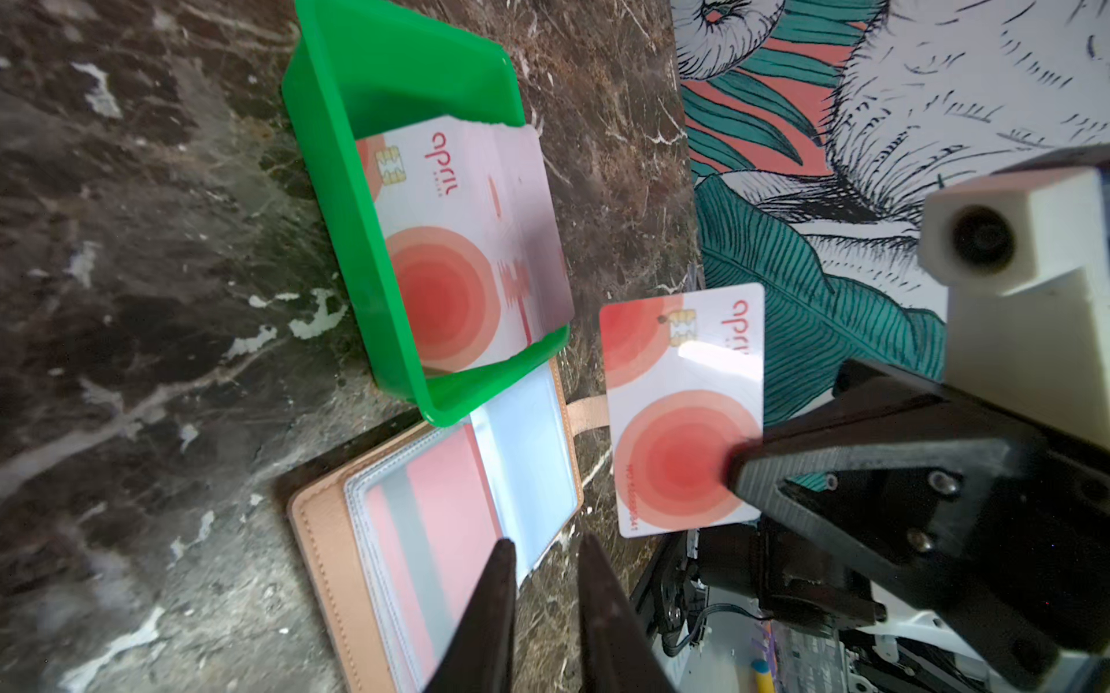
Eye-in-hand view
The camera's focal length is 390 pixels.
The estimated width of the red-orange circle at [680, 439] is 0.037 m.
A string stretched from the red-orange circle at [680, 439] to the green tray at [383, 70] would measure 0.167 m.
